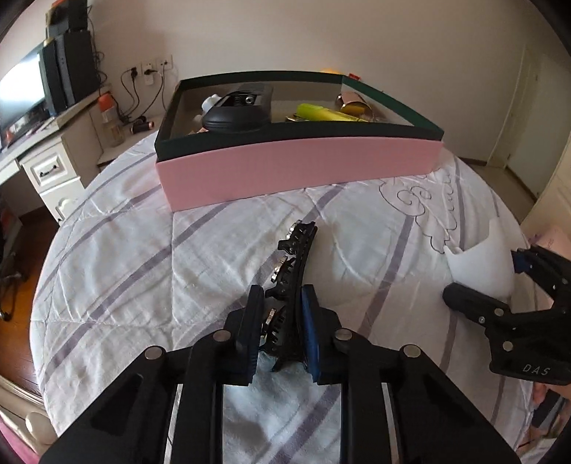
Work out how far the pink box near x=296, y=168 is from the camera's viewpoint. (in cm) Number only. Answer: 16.9
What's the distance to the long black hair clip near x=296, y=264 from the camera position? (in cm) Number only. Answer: 12.4
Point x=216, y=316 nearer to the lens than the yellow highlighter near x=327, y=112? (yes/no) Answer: Yes.
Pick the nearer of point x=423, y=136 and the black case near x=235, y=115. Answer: black case near x=235, y=115
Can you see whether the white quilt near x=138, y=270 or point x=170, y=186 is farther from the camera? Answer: point x=170, y=186
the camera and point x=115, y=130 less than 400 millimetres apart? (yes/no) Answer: No.
